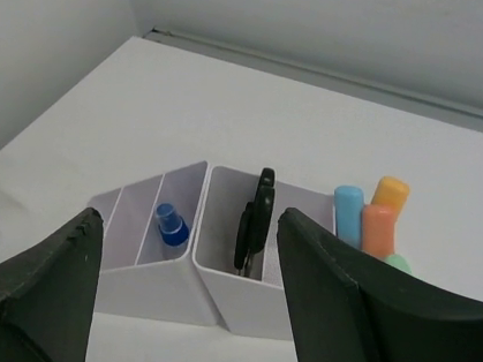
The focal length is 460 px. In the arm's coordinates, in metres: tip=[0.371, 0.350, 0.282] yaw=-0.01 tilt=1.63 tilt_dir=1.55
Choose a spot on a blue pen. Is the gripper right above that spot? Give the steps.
Blue pen: pixel (347, 197)
Where the gripper would land: below the image
Error right in the image ≈ 0.085 m
Error up in the image ≈ 0.140 m
Image right, in the arm's axes = (cos(yaw), sin(yaw)) = (cos(-0.01), sin(-0.01)) = (1.000, -0.010)
Image up, in the arm's axes = (-sin(yaw), cos(yaw)) = (0.010, 1.000)
Move = error right × image right + error up × image up = 0.085 × (1.000, -0.010) + 0.140 × (0.010, 1.000) = (0.086, 0.139) m
Goal = tip + move = (0.371, 0.350) + (0.086, 0.139) = (0.457, 0.489) m
Distance to move = √(0.086² + 0.139²) = 0.163 m
Lined up (within 0.02 m)? 0.163 ≥ 0.02, so no
